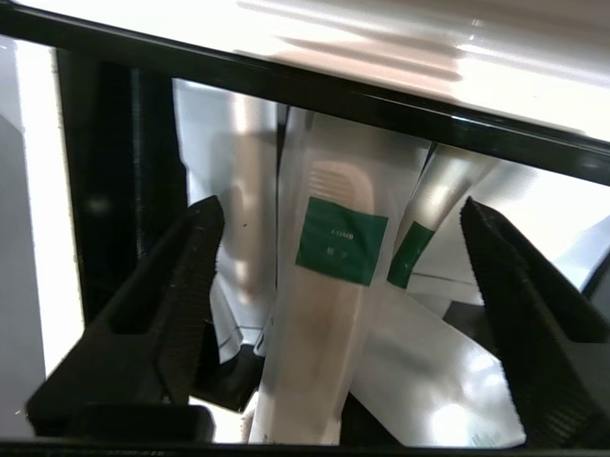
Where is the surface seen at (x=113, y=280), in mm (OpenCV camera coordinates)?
(-89, 24, 191)

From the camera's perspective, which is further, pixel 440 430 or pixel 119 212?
pixel 119 212

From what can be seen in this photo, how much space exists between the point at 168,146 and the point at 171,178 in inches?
0.60

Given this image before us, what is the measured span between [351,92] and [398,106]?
0.012 meters

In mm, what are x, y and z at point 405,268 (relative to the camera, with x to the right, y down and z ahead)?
(38, 15, 156)

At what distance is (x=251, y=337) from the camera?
0.658 ft

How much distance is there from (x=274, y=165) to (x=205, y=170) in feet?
0.093

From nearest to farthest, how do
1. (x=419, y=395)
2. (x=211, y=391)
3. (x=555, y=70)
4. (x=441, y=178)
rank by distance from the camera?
(x=555, y=70), (x=441, y=178), (x=419, y=395), (x=211, y=391)

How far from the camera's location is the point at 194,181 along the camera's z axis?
0.559ft

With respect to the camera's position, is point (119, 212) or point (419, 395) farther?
point (119, 212)

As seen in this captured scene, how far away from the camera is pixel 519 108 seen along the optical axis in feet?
0.323

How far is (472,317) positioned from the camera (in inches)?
6.08

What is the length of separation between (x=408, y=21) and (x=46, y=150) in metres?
0.188

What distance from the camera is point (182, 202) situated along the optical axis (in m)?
0.191

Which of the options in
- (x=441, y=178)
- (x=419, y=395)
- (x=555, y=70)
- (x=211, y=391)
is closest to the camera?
(x=555, y=70)

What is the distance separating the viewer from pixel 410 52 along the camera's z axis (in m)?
0.099

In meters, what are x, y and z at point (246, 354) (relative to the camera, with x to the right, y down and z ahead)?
(-0.028, 0.061, 0.199)

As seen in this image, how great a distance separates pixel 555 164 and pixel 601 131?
0.012 metres

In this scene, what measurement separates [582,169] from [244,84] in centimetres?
8.9

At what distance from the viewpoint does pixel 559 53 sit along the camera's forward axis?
0.093 meters

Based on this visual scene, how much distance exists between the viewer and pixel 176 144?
7.04 inches

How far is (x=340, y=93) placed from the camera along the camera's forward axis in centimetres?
10.6

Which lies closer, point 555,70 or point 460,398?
point 555,70
